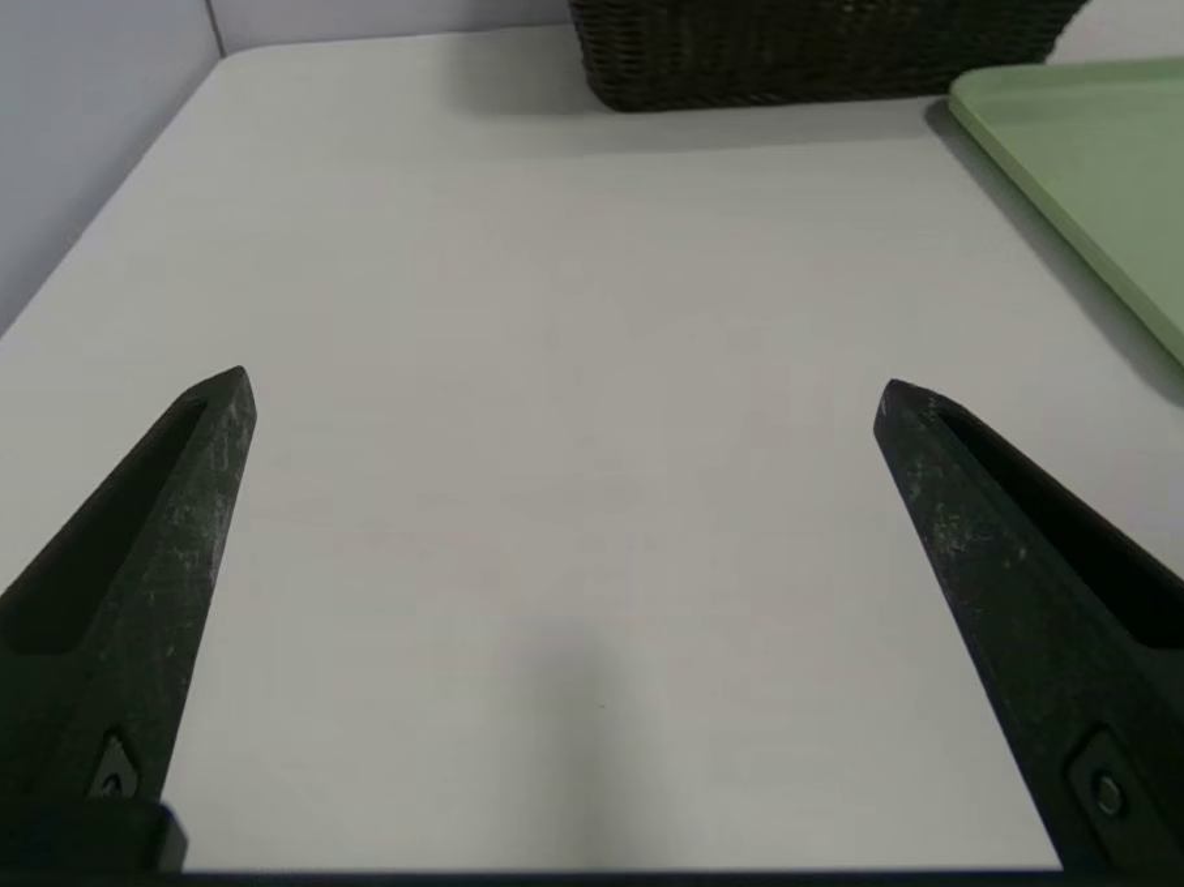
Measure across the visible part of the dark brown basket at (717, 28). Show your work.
Actual size ≈ 23.9 cm
Edge pixels: (577, 29), (1061, 29)
Size in the image = 1061 - 577 = 484 px
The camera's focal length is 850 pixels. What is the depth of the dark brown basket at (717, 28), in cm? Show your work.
Distance from the camera = focal length × actual size / size in the image = 850 × 23.9 / 484 = 42.0 cm
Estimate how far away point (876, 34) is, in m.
0.41
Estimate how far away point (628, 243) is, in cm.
35.3
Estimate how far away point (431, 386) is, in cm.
29.4
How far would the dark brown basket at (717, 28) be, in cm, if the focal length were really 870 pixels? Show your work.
Distance from the camera = focal length × actual size / size in the image = 870 × 23.9 / 484 = 43.0 cm
